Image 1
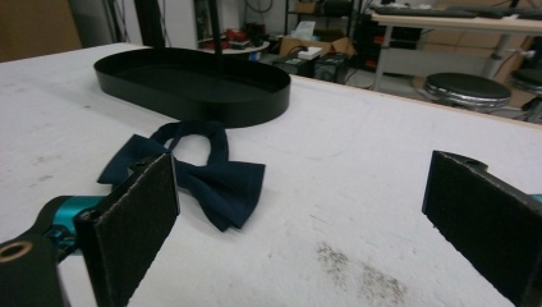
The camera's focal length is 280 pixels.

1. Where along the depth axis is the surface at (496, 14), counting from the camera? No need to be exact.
4 feet or so.
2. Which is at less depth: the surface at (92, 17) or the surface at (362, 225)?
The surface at (362, 225) is closest.
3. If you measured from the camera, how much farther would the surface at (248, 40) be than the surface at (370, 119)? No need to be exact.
Looks like 9 feet.
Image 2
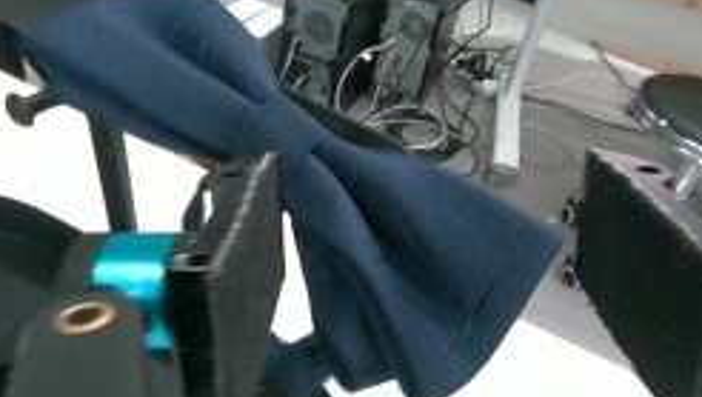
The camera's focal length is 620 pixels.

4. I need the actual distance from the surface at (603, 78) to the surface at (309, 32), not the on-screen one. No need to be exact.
approx 4 feet
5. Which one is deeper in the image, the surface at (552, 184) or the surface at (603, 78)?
It's the surface at (603, 78).
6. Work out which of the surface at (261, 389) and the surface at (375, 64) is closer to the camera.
Going with the surface at (261, 389).
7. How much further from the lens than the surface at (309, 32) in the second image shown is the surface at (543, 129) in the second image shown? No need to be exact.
1 foot farther.
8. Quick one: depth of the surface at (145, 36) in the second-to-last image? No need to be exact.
Its depth is about 4 feet.
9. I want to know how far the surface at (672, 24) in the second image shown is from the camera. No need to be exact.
5 feet.
